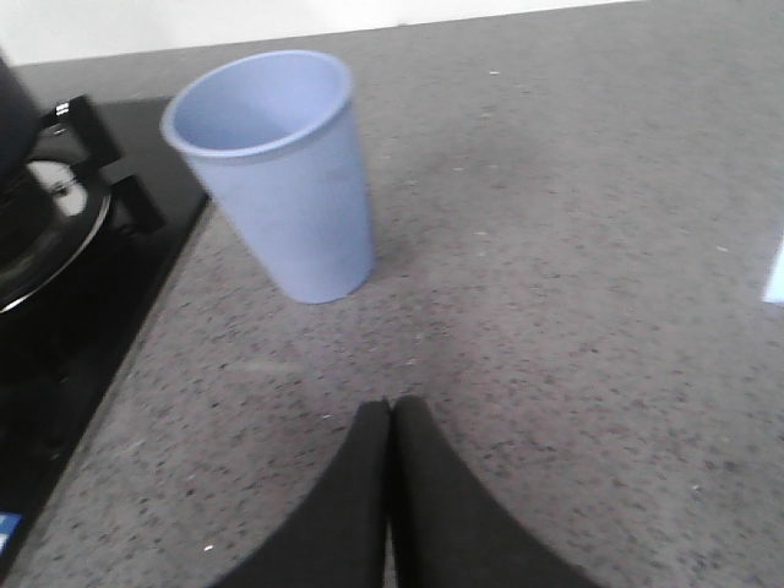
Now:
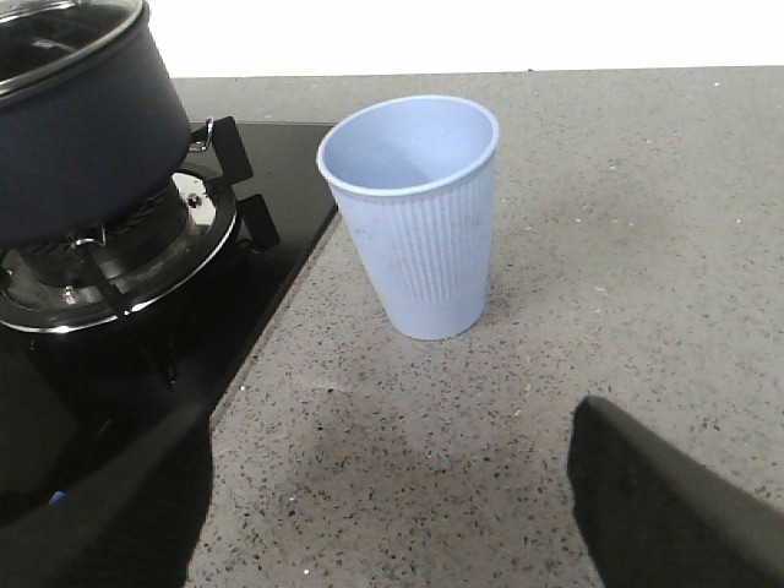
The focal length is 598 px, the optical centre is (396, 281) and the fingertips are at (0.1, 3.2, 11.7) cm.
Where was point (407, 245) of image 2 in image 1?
[276, 206]
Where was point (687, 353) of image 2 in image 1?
[565, 284]
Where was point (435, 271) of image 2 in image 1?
[311, 231]
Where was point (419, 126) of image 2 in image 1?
[275, 84]
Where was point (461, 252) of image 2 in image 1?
[334, 209]
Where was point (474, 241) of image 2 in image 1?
[346, 197]
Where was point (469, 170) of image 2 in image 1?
[324, 123]
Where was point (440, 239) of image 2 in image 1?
[308, 197]
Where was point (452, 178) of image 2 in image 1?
[306, 131]
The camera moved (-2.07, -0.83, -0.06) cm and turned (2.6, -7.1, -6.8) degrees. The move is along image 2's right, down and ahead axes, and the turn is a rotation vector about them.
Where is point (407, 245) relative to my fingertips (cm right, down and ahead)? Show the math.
In image 1: (276, 206)
Lens distortion: small
Corrected for the turn = (276, 206) rotated by (-2.6, 7.1, 6.8) degrees = (360, 225)
Parallax in x = 360 - 407 = -47 px
Pixels from centre = 360 - 396 = -36 px
Depth = (focal length · move right - pixels from centre · move ahead) / parallax = (598 · (-2.07) - (-36) · (-0.06)) / (-47) = (-1237.86 - 2.16) / (-47) = -1240.02 / (-47) = 26.4 cm
Right of the camera = (x - centre x) · depth / focal length = (407 - 396) · 26.4 / 598 = 0.5 cm
Down from the camera = (y - centre y) · depth / focal length = (245 - 281) · 26.4 / 598 = -1.6 cm
Offset = (right, down, depth) - fingertips = (0.5, -1.6, 26.4) - (0.1, 3.2, 11.7) = (0.4, -4.8, 14.7) cm
If I closed now, would that point be between the fingertips? no
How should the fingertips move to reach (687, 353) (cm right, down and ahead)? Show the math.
In image 1: (565, 284)
Lens distortion: small
Corrected for the turn = (565, 284) rotated by (-2.6, 7.1, 6.8) degrees = (645, 337)
Parallax in x = 645 - 687 = -42 px
Pixels from centre = 645 - 396 = 249 px
Depth = (focal length · move right - pixels from centre · move ahead) / parallax = (598 · (-2.07) - 249 · (-0.06)) / (-42) = (-1237.86 - (-14.94)) / (-42) = -1222.92 / (-42) = 29.1 cm
Right of the camera ≈ 14.0 cm
Down from the camera ≈ 3.5 cm
Offset = (right, down, depth) - fingertips = (14.0, 3.5, 29.1) - (0.1, 3.2, 11.7) = (13.9, 0.3, 17.4) cm
If I closed now, would that point be between the fingertips? no
